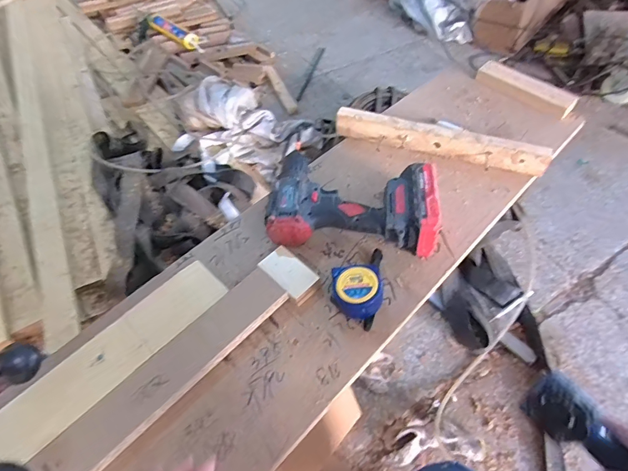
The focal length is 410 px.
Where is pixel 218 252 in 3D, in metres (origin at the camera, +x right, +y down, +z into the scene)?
(-0.129, 0.024, 0.564)

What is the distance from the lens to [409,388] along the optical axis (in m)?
0.855

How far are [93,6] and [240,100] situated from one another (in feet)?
3.313

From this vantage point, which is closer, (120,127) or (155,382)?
(155,382)

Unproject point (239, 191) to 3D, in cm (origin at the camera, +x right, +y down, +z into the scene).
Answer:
(-19.9, -11.8, 111.9)

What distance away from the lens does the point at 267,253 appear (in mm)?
560

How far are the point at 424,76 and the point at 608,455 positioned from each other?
1.412m

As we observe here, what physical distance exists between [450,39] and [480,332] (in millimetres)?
1284

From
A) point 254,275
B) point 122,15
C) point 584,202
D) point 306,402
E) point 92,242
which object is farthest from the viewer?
point 122,15

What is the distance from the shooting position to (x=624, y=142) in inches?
51.09

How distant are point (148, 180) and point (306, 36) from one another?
42.12 inches

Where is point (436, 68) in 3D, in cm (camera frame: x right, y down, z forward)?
(47.9, -65.4, 155.7)

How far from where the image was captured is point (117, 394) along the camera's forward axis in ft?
1.462

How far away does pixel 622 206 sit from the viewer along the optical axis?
3.684ft

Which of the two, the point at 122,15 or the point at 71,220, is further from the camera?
the point at 122,15

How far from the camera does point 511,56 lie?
1.594 metres

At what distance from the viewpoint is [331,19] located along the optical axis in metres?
1.848

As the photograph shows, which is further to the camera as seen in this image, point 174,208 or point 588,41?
point 588,41

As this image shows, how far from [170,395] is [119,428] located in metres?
0.055

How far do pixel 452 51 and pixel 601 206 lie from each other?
0.818 meters

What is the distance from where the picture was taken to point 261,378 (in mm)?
462

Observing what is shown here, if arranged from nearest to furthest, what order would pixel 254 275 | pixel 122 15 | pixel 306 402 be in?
pixel 306 402
pixel 254 275
pixel 122 15

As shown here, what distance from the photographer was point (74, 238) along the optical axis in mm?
1049
